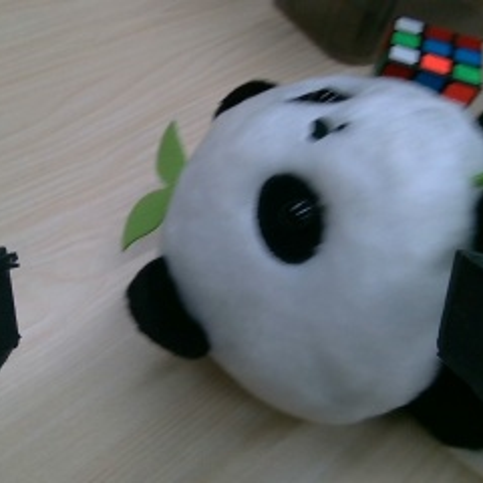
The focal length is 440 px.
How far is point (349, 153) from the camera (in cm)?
12.7
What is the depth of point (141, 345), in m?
0.201
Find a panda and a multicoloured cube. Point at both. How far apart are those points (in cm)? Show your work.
Panda: pixel (331, 206), depth ≈ 12.9 cm
Multicoloured cube: pixel (433, 55), depth ≈ 25.6 cm
Difference across the image ≈ 14.3 cm
Depth difference = 25.6 − 12.9 = 12.7 cm
Straight-line distance = √(difference across the image² + depth difference²) = √(14.3² + 12.7²) = 19.1 cm
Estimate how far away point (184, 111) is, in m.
0.299
